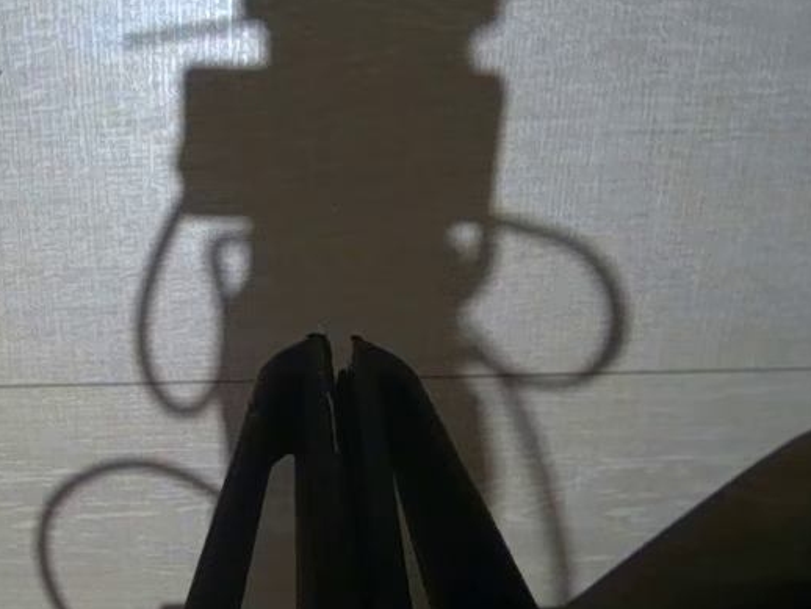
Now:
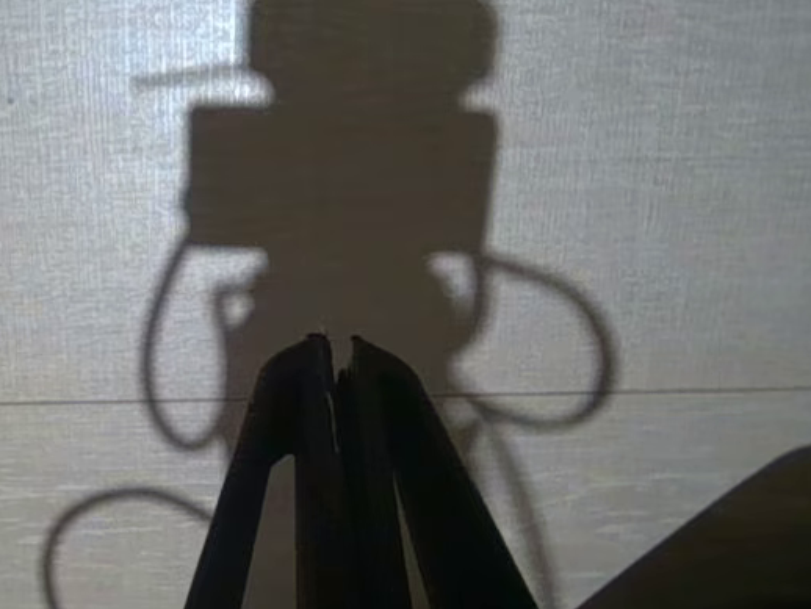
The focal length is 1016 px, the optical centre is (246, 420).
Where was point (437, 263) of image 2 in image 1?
[443, 234]
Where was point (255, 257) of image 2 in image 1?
[254, 225]
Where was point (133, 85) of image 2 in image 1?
[125, 46]
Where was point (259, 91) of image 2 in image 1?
[255, 46]
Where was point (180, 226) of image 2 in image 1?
[175, 190]
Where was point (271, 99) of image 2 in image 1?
[268, 57]
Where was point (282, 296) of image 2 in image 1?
[282, 277]
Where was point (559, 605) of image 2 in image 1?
[568, 588]
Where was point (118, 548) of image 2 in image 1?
[115, 533]
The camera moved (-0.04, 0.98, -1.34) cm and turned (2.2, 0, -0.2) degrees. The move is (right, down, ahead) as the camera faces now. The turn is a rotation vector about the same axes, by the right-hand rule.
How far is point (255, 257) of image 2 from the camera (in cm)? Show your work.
In image 1: (254, 225)
Lens distortion: small
With the camera's turn undone = (254, 225) rotated by (-2.2, 0, 0.2) degrees = (255, 265)
Parallax in y = 265 - 257 = 8 px, too small to triangulate
Depth by eye ≈ 45.0 cm
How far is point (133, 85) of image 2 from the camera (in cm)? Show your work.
In image 1: (125, 46)
Lens distortion: small
With the camera's turn undone = (125, 46) rotated by (-2.2, 0, 0.2) degrees = (128, 89)
Parallax in x = 128 - 133 = -5 px, too small to triangulate
Depth by eye ≈ 42.5 cm
